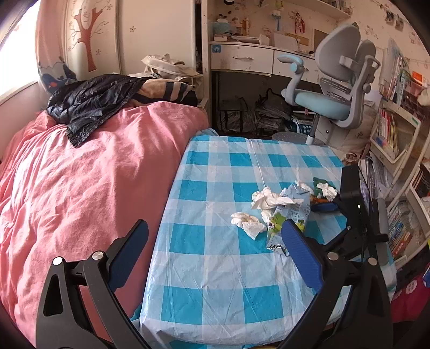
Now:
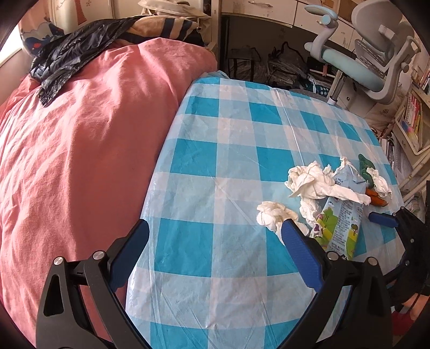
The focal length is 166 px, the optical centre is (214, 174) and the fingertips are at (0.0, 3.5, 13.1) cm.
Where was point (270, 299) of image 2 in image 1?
[244, 270]
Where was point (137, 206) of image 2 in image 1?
[158, 218]
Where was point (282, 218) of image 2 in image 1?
[246, 219]
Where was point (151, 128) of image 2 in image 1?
[165, 173]
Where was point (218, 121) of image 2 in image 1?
[208, 168]
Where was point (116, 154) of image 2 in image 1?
[144, 187]
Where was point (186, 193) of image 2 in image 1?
[188, 210]
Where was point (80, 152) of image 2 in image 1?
[120, 184]
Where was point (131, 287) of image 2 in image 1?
[153, 264]
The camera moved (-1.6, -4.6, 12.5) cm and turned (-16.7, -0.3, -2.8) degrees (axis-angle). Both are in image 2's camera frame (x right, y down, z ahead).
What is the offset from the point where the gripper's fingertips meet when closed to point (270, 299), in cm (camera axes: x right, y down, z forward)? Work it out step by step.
In image 1: (244, 270)
Lens distortion: too large to triangulate
Depth ≈ 12.0 cm
Right of the camera ≈ 5.5 cm
Down from the camera ≈ 12.2 cm
From the fingertips = (right, down, depth) − fingertips = (5.5, 12.2, 12.0) − (0.0, 3.5, 13.1) = (5.5, 8.7, -1.1) cm
If I closed now, would that point be between the fingertips? no
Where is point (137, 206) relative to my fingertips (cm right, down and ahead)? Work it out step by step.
In image 1: (158, 218)
Lens distortion: small
Without the rotation = (158, 218) rotated by (16.7, 0.3, 2.8) degrees = (160, 166)
Shift in y = 166 − 206 = -40 px
Pixels from centre = 166 − 174 = -8 px
Depth = (focal length × move down − pixels from centre × move ahead) / shift = (166 × (-4.6) − (-8) × 12.5) / (-40) = (-763.6 − (-100)) / (-40) = -663.6 / (-40) = 16.6 cm
Right of the camera ≈ -8.4 cm
Down from the camera ≈ 3.5 cm
From the fingertips = (right, down, depth) − fingertips = (-8.4, 3.5, 16.6) − (0.0, 3.5, 13.1) = (-8.4, 0.0, 3.5) cm
If I closed now, would that point be between the fingertips? no
